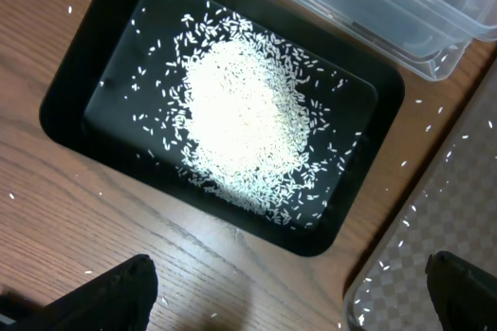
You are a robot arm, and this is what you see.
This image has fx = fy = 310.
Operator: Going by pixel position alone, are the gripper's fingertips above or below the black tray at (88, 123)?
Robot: The gripper's fingertips appear below the black tray at (88, 123) in the image.
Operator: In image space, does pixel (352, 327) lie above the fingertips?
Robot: No.
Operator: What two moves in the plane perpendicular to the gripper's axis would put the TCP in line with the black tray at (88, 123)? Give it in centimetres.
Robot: To line the gripper up with the black tray at (88, 123) in its own frame, it should move 18.9 centimeters left and 2.3 centimeters down.
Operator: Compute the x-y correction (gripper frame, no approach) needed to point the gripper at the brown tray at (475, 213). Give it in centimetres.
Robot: The sideways and vertical offset from the gripper's axis to the brown tray at (475, 213) is 19.5 centimeters right and 11.8 centimeters down.
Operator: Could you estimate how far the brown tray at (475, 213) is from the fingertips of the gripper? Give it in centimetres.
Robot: The brown tray at (475, 213) is 29.8 centimeters away.
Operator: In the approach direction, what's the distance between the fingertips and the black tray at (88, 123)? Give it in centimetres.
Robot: Still 20.3 centimeters.
